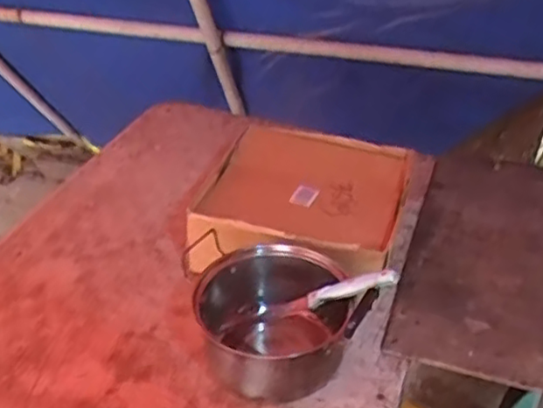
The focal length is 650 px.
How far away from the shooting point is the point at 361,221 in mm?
881

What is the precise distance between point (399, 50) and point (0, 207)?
1.53 meters

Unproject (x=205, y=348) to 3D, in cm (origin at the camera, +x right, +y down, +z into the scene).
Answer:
(-7.7, 16.8, 76.3)

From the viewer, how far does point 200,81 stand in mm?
1665

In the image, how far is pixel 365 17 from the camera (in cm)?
135.1

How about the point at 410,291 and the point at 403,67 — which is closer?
the point at 410,291

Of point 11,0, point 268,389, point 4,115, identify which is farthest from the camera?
point 4,115

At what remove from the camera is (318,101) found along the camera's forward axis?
1780 millimetres

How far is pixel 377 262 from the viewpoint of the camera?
2.549 feet

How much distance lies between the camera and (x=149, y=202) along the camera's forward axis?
1015 mm

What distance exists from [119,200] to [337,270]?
423mm

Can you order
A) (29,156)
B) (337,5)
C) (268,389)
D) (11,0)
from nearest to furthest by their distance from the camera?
(268,389)
(337,5)
(11,0)
(29,156)

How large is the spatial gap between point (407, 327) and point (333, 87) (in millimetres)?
1034

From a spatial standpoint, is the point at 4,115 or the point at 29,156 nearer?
the point at 4,115

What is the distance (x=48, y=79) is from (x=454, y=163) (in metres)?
1.28

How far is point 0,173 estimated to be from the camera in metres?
2.43

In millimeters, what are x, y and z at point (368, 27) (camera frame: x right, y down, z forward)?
(207, -376, 1388)

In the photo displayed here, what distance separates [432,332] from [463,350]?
0.04 metres

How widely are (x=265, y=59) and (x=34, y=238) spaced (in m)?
0.85

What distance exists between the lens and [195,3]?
1.36 meters

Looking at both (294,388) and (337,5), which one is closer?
(294,388)

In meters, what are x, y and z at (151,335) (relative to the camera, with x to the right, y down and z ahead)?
(-0.142, 0.156, 0.782)

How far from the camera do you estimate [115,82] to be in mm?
1815
